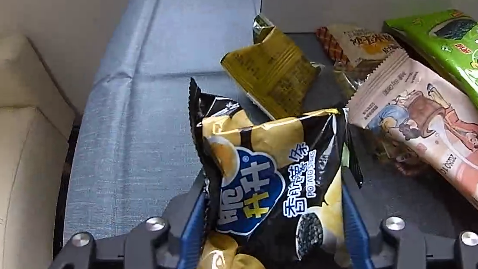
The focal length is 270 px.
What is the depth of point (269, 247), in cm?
9.4
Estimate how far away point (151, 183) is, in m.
0.140
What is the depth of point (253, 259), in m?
0.092
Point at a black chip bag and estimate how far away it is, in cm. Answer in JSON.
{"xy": [274, 175], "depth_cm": 10.7}
